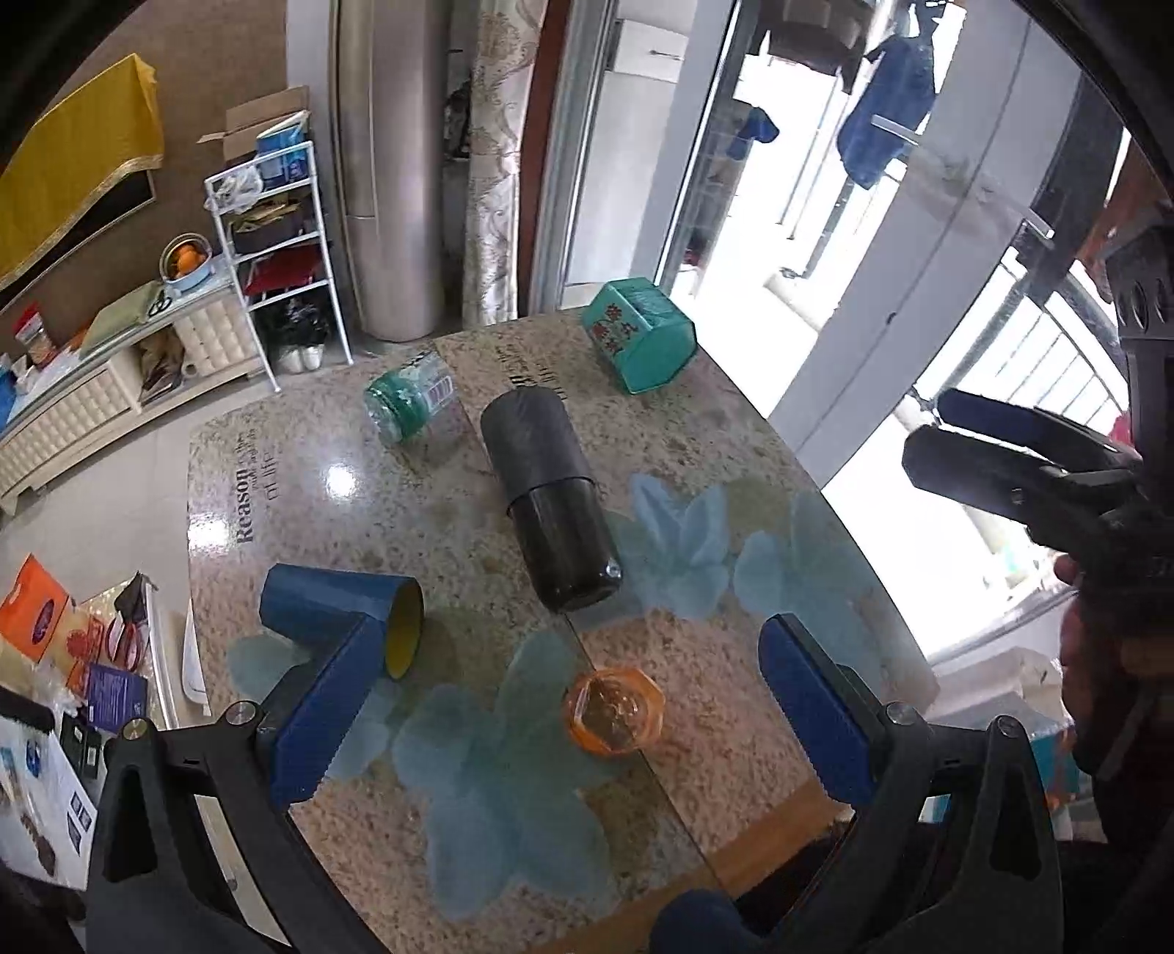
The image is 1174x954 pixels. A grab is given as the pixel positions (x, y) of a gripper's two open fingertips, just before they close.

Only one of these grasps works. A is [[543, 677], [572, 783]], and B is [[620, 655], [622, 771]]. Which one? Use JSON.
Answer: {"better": "B", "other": "slips"}

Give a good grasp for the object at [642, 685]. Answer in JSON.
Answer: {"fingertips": [[594, 660], [628, 763]]}

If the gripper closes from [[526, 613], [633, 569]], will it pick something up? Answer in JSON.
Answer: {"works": false, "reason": "off_balance"}

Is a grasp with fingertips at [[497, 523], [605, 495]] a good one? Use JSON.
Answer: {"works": true}

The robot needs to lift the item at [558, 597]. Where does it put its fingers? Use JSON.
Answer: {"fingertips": [[493, 511], [602, 484]]}

